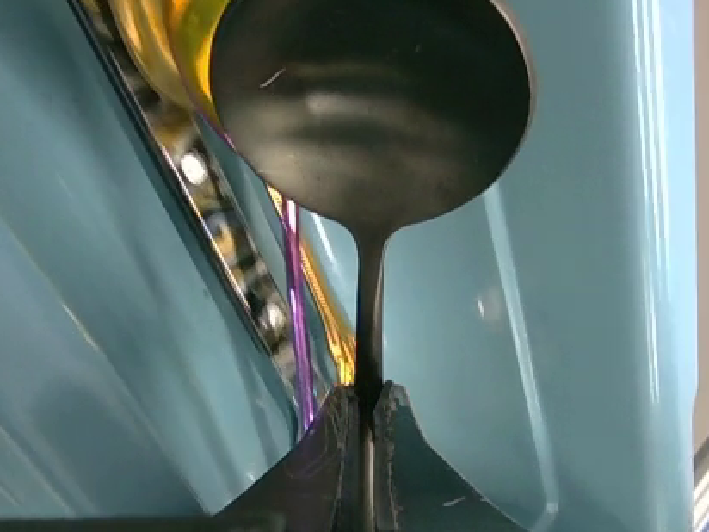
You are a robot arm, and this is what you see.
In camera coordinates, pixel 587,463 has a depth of 8.3 inches.
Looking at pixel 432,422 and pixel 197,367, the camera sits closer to pixel 197,367.
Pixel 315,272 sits 7.4 inches from the camera.
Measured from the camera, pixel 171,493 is 7.1 inches away.
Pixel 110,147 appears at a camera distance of 5.9 inches.
